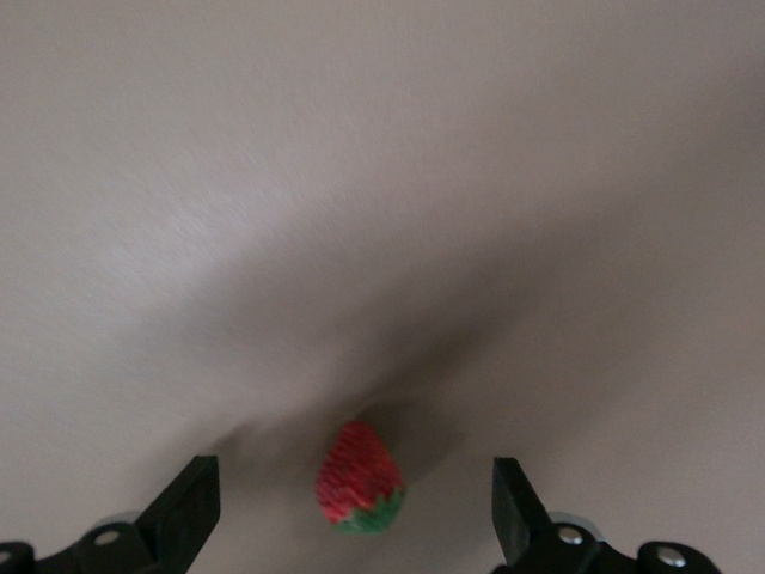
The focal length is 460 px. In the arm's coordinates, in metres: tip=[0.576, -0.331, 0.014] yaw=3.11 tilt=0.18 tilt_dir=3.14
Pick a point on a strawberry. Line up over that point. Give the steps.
Strawberry: pixel (360, 487)
Where the gripper would land: (357, 467)
Gap right in the image ≈ 0.000 m
Gap up in the image ≈ -0.004 m
Image right, in the arm's axes = (cos(yaw), sin(yaw)) = (cos(3.11), sin(3.11)) = (-1.000, 0.032)
Image up, in the arm's axes = (-sin(yaw), cos(yaw)) = (-0.032, -1.000)
Move = gap right · image right + gap up · image up = 0.000 · (-1.000, 0.032) + (-0.004) · (-0.032, -1.000) = (0.000, 0.004) m
Target = tip + move = (0.576, -0.331) + (0.000, 0.004) = (0.576, -0.327) m
Distance to move = √(0.000² + 0.004²) = 0.004 m
Lined up to begin with (within 0.02 m)? 0.004 < 0.02, so yes
